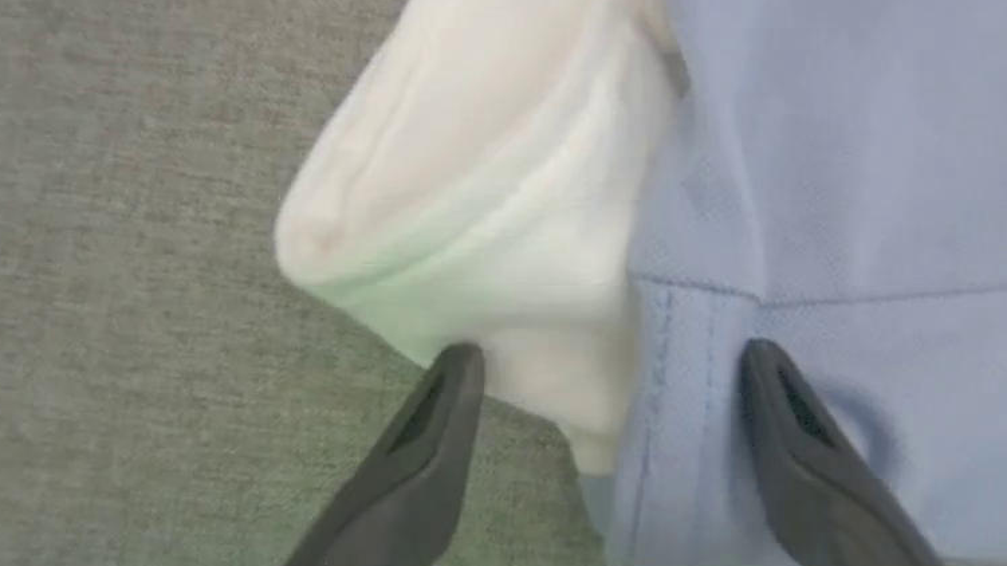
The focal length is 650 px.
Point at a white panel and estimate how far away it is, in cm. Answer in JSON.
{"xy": [484, 166], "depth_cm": 9.4}
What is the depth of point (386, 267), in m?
0.095
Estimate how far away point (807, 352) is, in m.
0.110
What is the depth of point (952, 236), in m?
0.116
